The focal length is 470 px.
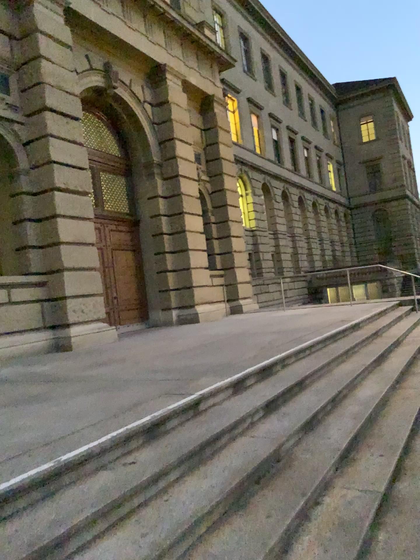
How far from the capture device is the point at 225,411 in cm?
342

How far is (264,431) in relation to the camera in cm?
329

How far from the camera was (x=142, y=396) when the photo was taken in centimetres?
364

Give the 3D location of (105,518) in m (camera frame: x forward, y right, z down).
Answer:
(2.12, -0.47, 1.11)

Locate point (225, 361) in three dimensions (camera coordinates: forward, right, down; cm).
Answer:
(466, 16, 87)

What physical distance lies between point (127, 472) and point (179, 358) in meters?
2.54

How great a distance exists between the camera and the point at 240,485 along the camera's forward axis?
268 centimetres

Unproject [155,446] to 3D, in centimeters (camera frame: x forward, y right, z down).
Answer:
(275, -32, 102)

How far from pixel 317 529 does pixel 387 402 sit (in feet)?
8.24

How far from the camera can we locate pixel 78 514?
6.66 feet

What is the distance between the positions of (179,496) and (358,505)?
1064mm

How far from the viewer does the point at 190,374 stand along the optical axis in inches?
169

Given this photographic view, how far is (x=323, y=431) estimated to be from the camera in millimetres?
3580

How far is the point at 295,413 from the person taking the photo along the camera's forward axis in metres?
3.69

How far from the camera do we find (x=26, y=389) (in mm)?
4344

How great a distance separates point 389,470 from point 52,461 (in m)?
2.25
